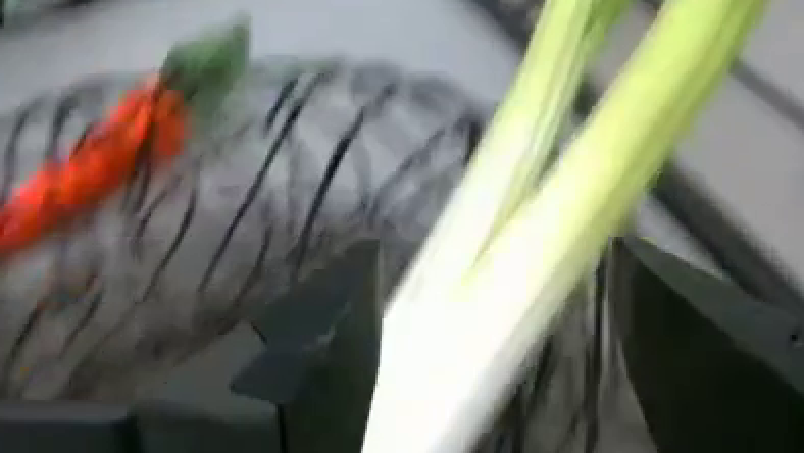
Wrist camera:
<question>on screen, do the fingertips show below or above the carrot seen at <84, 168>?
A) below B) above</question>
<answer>A</answer>
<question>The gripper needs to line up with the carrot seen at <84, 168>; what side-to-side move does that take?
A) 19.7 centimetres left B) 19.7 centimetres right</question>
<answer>A</answer>
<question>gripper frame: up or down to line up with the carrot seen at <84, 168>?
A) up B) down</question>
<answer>B</answer>
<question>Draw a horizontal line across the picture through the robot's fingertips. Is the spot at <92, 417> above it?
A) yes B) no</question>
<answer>B</answer>
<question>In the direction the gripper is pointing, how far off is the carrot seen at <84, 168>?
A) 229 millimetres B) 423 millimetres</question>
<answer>A</answer>
